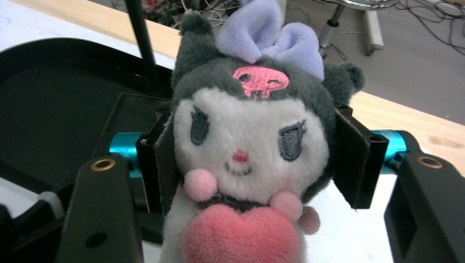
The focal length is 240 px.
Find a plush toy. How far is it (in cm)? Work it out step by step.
Pixel: (259, 91)
Opposite edges: (167, 124), (335, 146)
Size in pixels = √((335 - 167)² + (146 - 124)²) = 169 px
Physical size ≈ 6.3 cm
Distance from the camera = focal length · physical size / size in pixels = 240 · 6.3 / 169 = 8.9 cm
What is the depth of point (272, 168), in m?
0.077
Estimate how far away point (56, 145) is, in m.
0.223
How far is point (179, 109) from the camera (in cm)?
8.7
